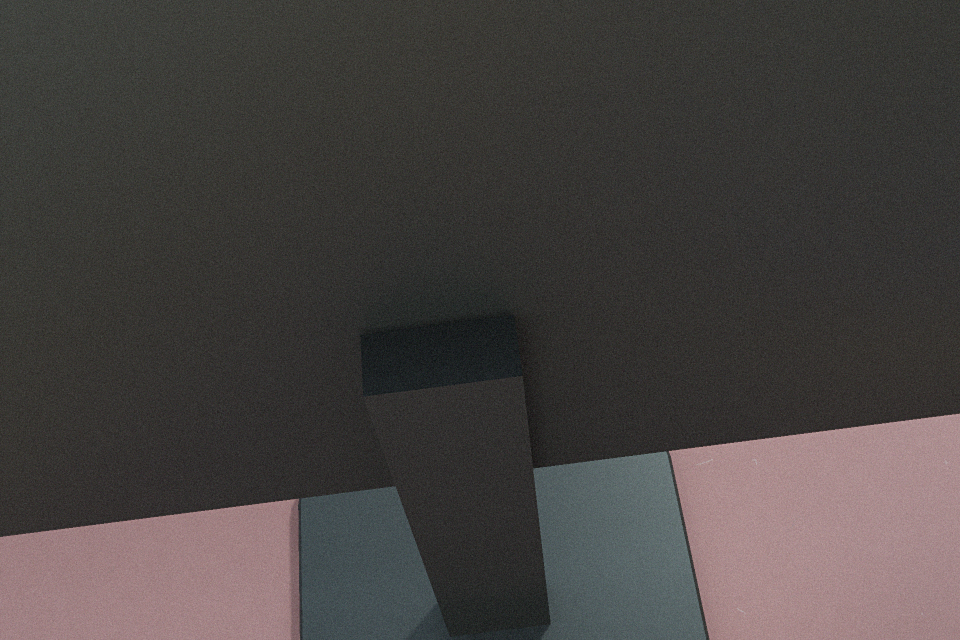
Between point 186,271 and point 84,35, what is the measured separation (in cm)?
10.0

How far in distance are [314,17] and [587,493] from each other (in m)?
0.423

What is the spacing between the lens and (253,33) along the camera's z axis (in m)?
0.285

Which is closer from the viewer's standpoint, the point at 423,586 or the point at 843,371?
the point at 843,371

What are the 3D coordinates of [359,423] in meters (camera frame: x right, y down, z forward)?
(-0.049, 0.042, 0.460)

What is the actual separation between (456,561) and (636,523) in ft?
0.502

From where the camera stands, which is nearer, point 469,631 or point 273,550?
point 469,631

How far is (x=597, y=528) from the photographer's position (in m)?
0.642

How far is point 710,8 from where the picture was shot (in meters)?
0.293

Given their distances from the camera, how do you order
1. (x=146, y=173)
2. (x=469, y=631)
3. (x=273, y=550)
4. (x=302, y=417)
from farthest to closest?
(x=273, y=550)
(x=469, y=631)
(x=302, y=417)
(x=146, y=173)

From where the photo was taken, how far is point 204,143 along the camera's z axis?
1.037 feet

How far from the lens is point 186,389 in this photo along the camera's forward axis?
425mm

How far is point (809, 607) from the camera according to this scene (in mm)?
617

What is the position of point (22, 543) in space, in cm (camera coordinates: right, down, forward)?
(-27.3, 13.3, 67.9)

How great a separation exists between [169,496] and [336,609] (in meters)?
0.165

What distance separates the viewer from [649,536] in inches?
25.05

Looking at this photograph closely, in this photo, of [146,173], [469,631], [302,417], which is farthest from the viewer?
[469,631]

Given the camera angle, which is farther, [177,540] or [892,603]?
[177,540]

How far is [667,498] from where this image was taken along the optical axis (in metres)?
0.648

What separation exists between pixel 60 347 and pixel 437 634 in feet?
0.989

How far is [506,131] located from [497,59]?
0.028 meters

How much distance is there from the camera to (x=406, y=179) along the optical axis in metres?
0.337

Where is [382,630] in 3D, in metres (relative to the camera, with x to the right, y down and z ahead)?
(-0.053, 0.169, 0.621)
